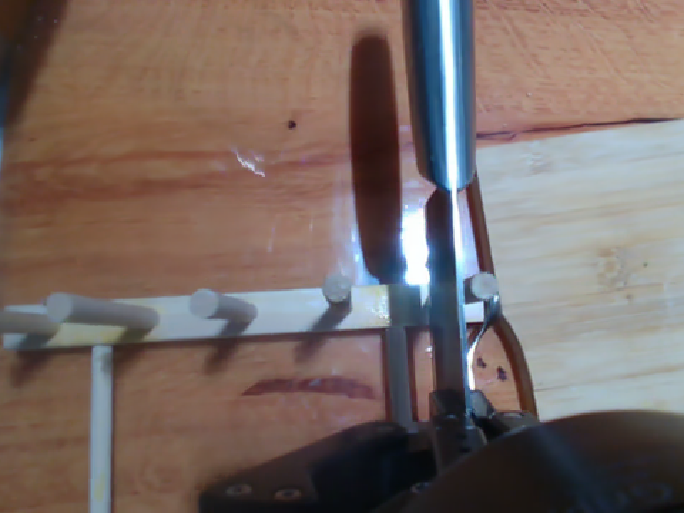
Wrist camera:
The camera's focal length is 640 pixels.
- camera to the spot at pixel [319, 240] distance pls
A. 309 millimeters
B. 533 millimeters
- A
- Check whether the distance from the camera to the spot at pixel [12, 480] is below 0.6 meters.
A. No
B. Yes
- B
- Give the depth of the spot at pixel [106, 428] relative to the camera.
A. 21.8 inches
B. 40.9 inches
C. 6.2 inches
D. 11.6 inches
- D
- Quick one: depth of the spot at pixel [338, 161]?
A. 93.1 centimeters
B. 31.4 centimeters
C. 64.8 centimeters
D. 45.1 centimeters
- B
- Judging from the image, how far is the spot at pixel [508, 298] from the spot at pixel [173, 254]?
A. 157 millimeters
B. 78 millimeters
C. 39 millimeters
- A
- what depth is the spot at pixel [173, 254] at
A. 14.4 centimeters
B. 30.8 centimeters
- B
